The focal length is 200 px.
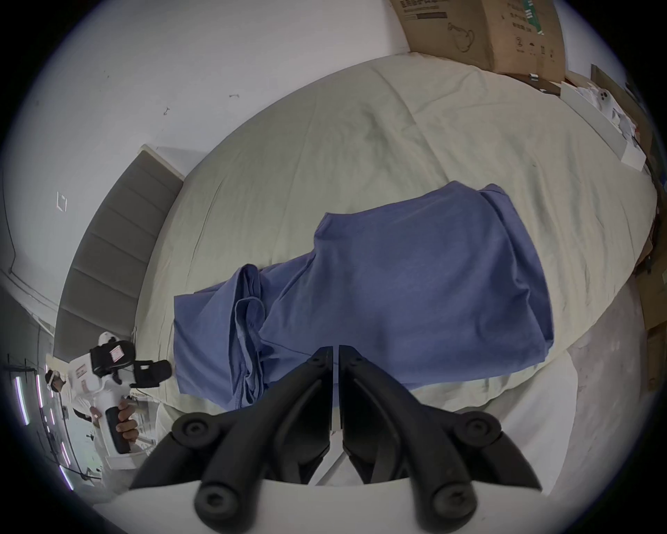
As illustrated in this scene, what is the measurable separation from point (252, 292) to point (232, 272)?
9.7cm

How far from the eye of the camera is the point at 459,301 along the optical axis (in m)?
0.129

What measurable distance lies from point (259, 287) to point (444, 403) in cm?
22.0

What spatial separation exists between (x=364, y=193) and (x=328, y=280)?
0.123 meters

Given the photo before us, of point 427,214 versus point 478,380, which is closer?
point 478,380

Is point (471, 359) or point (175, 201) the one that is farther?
point (175, 201)

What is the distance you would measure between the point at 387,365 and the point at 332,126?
420 millimetres

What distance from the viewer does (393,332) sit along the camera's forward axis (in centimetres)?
14.6

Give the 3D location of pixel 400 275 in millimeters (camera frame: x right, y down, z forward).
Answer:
(56, 6, 160)

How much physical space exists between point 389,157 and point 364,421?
0.287 metres

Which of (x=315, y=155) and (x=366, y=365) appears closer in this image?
(x=366, y=365)

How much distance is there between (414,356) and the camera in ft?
0.433

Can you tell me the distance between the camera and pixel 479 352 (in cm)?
11.0

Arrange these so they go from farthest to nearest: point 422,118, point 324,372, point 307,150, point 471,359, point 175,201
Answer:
point 175,201
point 307,150
point 422,118
point 471,359
point 324,372

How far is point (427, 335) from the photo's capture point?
133mm

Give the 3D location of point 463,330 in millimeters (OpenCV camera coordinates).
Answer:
(96, 47, 120)

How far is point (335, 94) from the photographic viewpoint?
1.458 feet

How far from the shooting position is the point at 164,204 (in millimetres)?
749

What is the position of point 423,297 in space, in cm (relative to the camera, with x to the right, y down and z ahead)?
(7.1, 2.4, 14.4)

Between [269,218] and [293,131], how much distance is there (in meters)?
0.285

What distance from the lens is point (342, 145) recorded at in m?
0.295

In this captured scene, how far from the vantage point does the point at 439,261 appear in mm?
147

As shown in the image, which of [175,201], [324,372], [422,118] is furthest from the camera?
[175,201]
